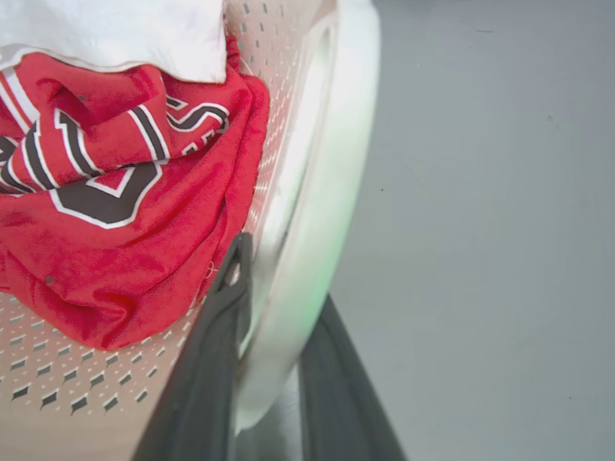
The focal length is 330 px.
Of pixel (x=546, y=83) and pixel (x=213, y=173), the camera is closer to pixel (x=213, y=173).
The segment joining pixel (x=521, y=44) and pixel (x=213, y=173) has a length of 44.2 cm.
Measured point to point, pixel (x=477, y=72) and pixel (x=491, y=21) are 6.6 cm apart.
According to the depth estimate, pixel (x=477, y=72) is 42.8 cm from the camera.
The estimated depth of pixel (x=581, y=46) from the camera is 44.4 cm.
